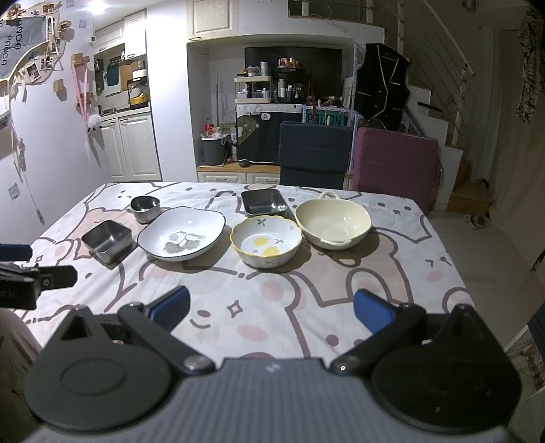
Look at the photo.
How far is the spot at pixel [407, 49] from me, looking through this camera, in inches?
About 58.6 inches
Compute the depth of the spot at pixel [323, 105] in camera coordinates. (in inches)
About 81.1 inches
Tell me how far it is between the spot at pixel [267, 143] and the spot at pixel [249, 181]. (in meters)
About 0.404 meters
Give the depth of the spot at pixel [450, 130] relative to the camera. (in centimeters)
About 181.9 centimeters
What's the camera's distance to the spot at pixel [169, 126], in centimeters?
About 214.4 centimeters
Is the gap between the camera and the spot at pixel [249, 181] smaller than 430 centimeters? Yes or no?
Yes
